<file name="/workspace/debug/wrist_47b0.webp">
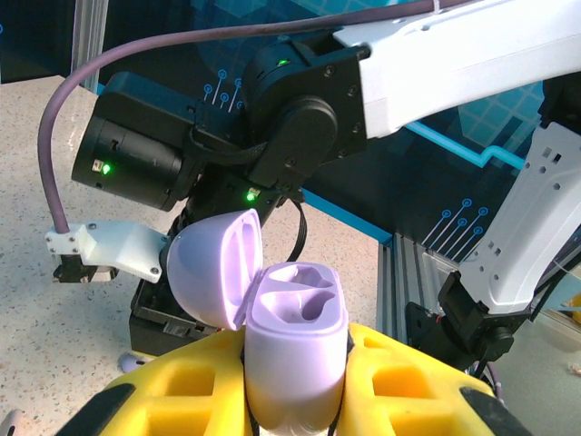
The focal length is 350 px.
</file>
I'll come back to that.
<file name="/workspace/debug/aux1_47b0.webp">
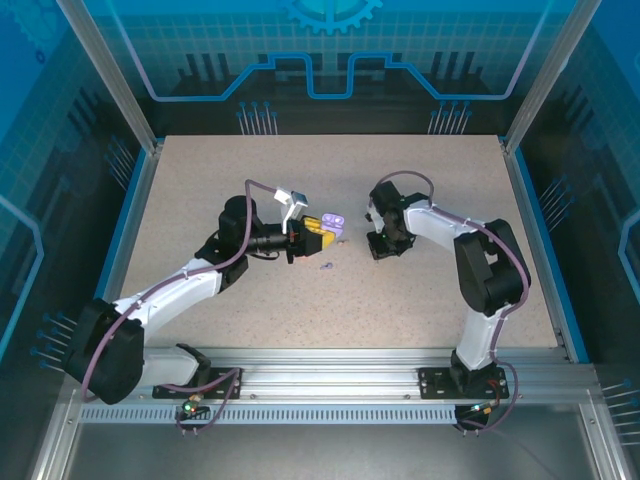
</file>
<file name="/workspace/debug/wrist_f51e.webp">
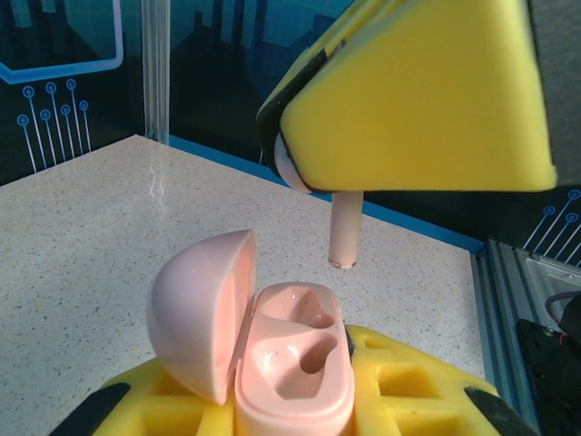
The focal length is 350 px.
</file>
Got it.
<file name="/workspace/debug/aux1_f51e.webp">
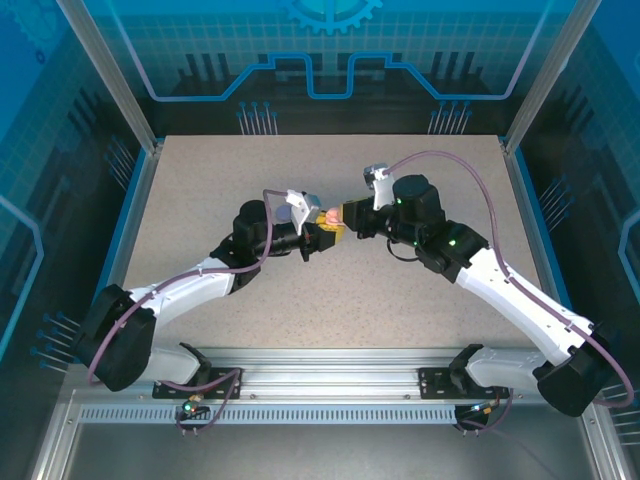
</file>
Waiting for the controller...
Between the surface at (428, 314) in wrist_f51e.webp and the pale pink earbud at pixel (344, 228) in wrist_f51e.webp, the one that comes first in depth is the pale pink earbud at pixel (344, 228) in wrist_f51e.webp.
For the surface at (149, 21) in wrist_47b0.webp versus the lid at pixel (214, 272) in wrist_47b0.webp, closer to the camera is the lid at pixel (214, 272) in wrist_47b0.webp.
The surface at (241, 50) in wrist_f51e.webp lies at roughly 66.7 cm from the camera.
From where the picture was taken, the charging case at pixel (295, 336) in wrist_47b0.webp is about 6.1 cm away.
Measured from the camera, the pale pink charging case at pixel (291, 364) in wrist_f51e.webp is 6.6 cm away.
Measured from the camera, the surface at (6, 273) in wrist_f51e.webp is 39.2 cm away.
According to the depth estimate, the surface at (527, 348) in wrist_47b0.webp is 61.0 cm from the camera.
